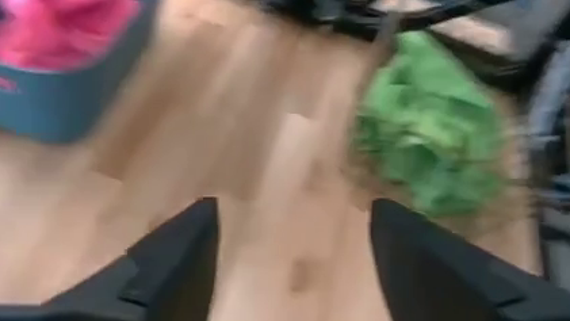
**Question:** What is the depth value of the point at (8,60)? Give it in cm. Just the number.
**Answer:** 42.9

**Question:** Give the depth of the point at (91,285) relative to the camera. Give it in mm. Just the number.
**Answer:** 63

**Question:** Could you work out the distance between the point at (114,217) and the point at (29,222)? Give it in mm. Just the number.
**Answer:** 74

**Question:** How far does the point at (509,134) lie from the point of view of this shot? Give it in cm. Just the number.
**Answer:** 63.7

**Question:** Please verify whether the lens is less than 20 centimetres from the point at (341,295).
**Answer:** No

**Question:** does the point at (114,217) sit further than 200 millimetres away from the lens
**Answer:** Yes

